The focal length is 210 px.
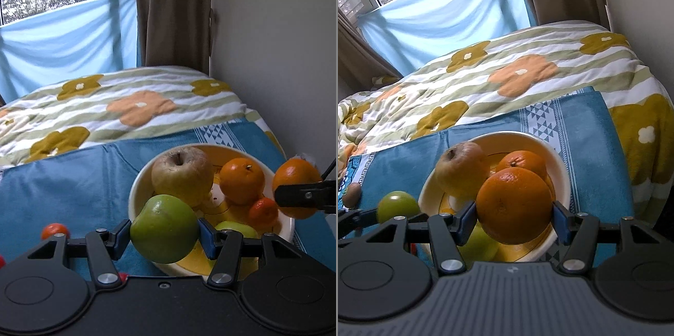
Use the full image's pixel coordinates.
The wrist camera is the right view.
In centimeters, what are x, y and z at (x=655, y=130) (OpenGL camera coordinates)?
(37.7, 9.0, -42.1)

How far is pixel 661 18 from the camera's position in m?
0.480

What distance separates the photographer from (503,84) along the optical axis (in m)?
0.776

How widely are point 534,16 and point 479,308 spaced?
1542 mm

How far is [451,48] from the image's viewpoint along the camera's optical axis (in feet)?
4.595

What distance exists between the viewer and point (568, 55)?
75.2cm

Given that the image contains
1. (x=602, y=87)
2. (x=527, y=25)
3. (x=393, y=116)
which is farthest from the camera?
(x=527, y=25)

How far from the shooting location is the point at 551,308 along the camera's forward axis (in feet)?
0.137

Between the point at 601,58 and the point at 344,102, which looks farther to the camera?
the point at 344,102

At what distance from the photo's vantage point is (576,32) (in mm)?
855

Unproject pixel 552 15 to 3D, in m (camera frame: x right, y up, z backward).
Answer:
(0.300, 0.991, -1.068)

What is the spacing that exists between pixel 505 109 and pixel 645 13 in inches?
31.31

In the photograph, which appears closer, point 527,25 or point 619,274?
point 619,274

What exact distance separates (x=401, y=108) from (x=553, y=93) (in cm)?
80.3

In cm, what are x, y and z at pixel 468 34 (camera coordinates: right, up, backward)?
(-29.3, 100.1, -132.3)

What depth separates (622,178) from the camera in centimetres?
21.9

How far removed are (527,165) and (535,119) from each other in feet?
0.449

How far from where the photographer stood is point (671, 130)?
1.349 ft

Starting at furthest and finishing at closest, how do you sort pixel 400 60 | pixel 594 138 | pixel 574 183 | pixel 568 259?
pixel 400 60
pixel 594 138
pixel 574 183
pixel 568 259

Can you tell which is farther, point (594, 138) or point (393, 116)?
point (393, 116)

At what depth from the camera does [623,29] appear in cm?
85.6

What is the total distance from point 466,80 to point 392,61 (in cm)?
109.6

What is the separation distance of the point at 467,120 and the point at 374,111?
0.811 metres
